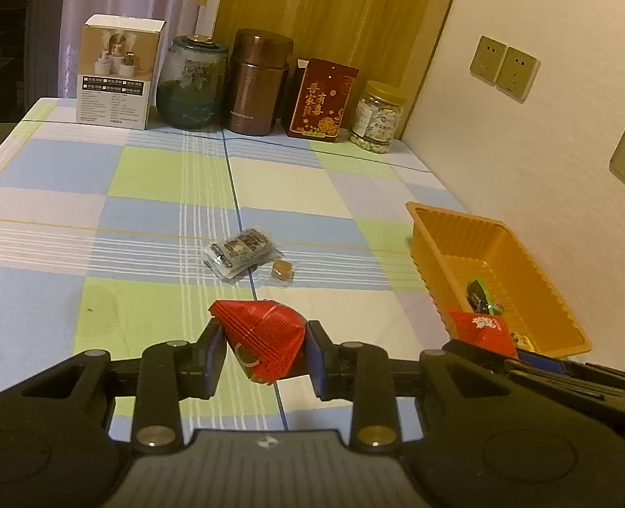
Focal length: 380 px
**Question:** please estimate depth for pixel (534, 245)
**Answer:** Maybe 56.9 centimetres.

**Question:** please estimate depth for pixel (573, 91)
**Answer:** Maybe 46.9 centimetres.

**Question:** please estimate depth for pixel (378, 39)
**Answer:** Maybe 72.7 centimetres.

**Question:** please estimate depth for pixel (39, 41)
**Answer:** Maybe 58.2 centimetres.

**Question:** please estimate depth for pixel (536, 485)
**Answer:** Maybe 4.5 centimetres.

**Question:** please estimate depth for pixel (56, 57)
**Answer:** Maybe 74.0 centimetres.

